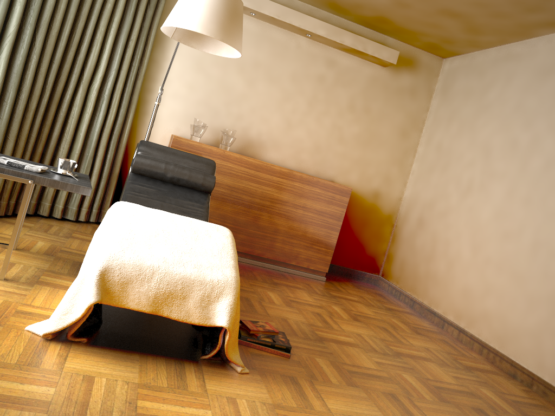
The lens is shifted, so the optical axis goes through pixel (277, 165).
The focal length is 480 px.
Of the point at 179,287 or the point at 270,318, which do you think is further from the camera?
the point at 270,318

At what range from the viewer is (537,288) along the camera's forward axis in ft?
10.4

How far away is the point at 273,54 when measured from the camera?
456 cm

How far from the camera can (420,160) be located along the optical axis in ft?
16.2

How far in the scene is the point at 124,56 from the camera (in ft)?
12.7

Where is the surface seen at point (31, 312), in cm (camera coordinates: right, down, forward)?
(-104, 62, 202)

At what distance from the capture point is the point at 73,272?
2671 mm

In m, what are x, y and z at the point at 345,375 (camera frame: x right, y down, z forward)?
(0.33, 1.03, 2.35)

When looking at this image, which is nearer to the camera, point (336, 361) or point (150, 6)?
point (336, 361)

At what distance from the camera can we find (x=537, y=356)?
3.03 m

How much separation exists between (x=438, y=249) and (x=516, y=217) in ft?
2.93

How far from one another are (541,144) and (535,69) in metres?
0.66

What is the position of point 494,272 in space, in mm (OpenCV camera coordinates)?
(1615, 799, 3562)

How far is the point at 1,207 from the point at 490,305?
11.6 ft

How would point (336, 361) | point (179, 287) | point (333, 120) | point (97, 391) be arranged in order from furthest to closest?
point (333, 120) > point (336, 361) > point (179, 287) > point (97, 391)

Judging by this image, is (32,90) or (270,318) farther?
(32,90)

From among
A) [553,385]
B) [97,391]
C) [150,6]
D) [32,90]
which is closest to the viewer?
[97,391]

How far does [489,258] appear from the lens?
12.0 ft

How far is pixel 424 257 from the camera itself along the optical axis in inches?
173

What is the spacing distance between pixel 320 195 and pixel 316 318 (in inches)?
54.0

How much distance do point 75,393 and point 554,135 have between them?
3341 mm

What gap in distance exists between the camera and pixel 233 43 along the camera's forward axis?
2462 mm

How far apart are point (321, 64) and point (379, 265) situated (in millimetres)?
2156
